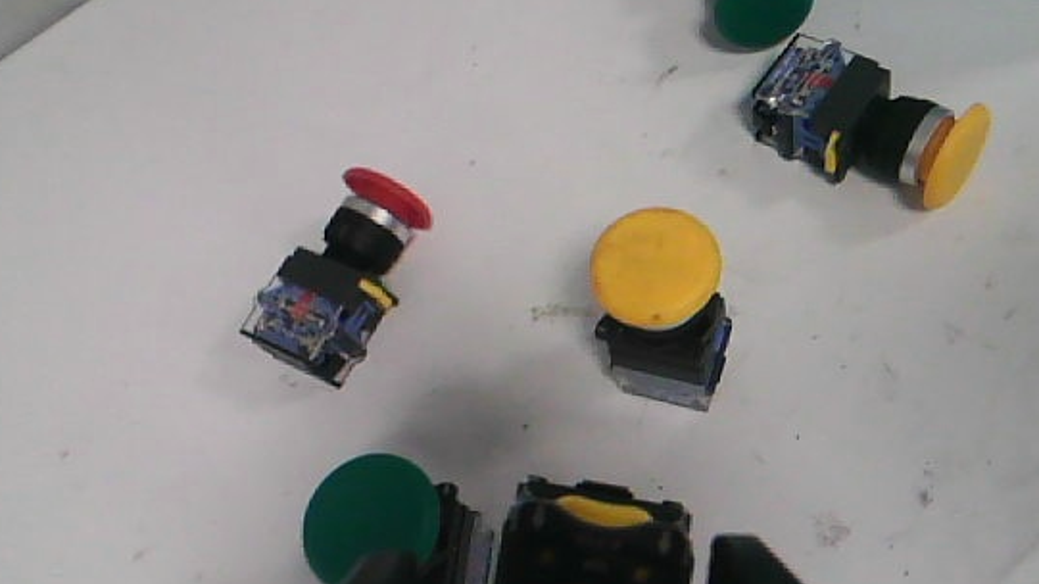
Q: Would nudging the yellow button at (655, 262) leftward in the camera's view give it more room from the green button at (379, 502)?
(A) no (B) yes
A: A
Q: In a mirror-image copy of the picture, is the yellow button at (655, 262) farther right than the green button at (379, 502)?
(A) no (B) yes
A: A
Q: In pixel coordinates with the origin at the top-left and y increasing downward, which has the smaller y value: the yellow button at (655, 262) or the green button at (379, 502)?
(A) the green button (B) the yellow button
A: B
